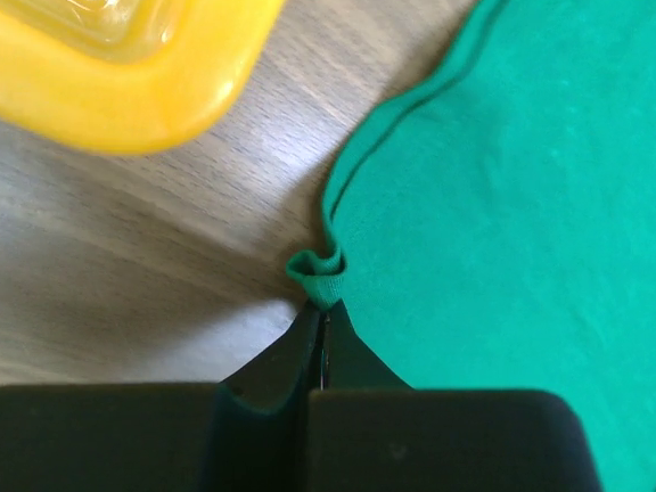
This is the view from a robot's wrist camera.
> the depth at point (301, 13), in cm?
12.6 centimeters
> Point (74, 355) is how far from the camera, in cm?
13.1 centimeters
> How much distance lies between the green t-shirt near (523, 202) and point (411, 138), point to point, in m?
0.067 meters
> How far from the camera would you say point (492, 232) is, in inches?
7.3 inches
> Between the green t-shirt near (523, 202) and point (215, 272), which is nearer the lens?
point (215, 272)
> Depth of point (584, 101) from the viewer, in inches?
7.2 inches
